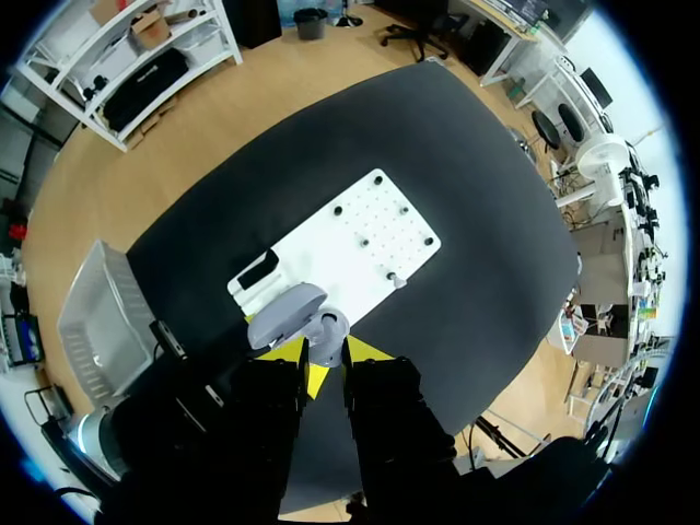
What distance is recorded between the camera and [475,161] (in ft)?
1.190

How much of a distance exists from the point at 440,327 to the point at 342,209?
239 mm

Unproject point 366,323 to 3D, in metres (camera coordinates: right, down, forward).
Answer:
(0.046, 0.099, 0.325)

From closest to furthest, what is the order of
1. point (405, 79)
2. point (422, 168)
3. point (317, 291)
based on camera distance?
1. point (317, 291)
2. point (422, 168)
3. point (405, 79)

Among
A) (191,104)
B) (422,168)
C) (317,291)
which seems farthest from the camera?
(191,104)

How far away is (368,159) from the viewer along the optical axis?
0.353 m

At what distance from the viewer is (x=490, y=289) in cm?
33.7

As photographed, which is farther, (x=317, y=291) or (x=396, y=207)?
(x=396, y=207)

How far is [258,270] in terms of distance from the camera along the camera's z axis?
0.299 meters

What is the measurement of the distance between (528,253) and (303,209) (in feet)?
1.460

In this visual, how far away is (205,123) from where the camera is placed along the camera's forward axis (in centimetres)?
115.7

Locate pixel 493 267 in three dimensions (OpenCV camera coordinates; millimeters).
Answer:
(282, 21, 342)

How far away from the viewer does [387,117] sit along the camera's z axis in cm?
36.5

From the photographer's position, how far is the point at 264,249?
33.3 centimetres

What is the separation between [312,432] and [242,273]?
28.4cm

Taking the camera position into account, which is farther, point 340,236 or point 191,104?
point 191,104

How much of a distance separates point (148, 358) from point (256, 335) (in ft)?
0.935

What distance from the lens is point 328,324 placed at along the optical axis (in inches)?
4.48

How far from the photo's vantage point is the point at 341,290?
323 mm

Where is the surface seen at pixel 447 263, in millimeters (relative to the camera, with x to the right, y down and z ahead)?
(180, 12, 339)

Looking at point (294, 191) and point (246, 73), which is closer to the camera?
point (294, 191)

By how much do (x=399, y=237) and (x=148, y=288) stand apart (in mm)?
443
